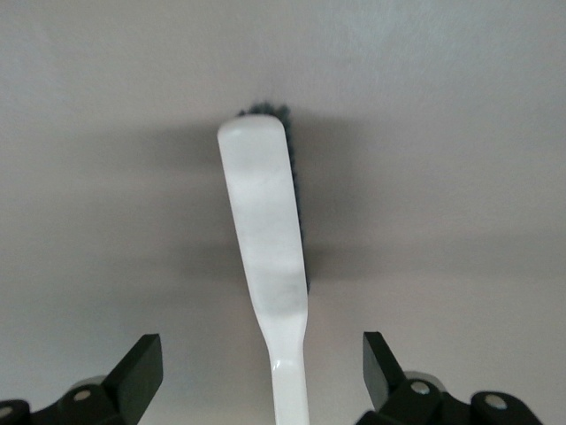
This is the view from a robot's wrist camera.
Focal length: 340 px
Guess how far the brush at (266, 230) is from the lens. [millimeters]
It's about 211 mm away.
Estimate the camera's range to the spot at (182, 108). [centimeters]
Approximately 22.9 cm.
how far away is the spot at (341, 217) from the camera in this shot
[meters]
I'd say 0.244 m.
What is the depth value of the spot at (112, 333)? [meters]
I'd estimate 0.307 m.
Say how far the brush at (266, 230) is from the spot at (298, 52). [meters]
About 0.111 m, straight-line.
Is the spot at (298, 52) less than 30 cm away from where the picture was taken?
yes
